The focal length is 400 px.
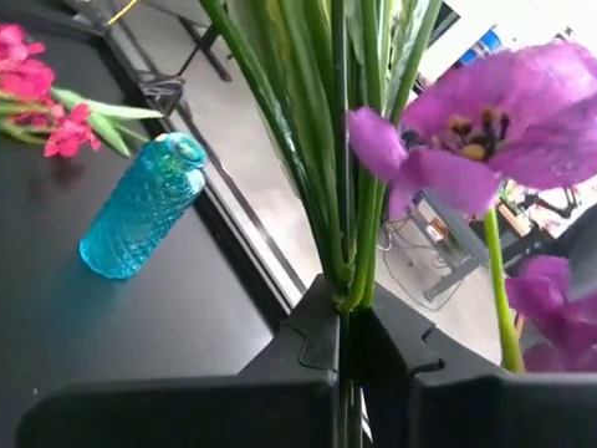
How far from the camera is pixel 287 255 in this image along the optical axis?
2.201 meters

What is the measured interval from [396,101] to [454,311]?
3.386 meters

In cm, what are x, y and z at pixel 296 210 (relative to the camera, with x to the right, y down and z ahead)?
(-0.8, -8.4, 259.7)

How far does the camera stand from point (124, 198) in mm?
312

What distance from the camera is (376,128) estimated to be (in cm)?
7.8

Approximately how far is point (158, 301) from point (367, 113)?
334mm

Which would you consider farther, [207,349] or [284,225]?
[284,225]

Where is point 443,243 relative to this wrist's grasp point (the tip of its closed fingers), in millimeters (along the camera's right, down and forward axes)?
(1118, 131, 2997)

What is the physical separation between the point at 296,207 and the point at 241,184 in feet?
1.396

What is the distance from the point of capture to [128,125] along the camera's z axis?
1.599ft

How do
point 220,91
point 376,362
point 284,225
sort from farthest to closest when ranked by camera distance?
point 220,91
point 284,225
point 376,362

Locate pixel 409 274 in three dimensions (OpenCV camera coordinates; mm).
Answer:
(851, 383, 3043)

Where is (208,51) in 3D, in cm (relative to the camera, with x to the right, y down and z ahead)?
(-73.5, -141.3, 333.7)

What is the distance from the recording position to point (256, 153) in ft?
9.043

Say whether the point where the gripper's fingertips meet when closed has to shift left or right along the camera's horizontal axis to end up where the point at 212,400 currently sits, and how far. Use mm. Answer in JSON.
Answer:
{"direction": "left", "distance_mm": 23}

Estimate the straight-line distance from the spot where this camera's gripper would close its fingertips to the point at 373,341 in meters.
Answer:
0.030

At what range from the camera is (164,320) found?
36.1 centimetres

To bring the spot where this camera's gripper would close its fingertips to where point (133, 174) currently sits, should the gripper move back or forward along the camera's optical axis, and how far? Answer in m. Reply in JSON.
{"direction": "forward", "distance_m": 0.196}

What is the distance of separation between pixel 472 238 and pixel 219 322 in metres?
2.777

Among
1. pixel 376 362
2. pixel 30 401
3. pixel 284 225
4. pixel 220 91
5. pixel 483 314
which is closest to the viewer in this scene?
pixel 376 362

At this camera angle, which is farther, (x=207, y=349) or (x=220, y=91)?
(x=220, y=91)

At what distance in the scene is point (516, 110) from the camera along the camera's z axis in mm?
89

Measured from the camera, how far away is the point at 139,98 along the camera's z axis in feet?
1.791

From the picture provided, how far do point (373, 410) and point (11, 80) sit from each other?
44.3 centimetres

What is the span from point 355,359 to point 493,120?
0.063 m

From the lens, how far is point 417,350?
0.212 ft
